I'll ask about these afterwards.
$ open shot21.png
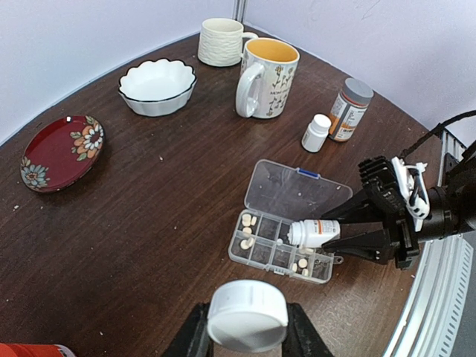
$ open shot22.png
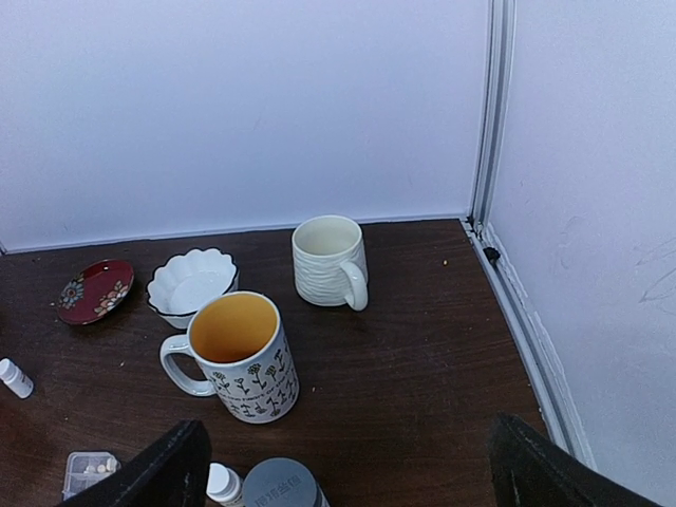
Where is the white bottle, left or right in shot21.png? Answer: right
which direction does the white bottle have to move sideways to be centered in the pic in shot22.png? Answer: right
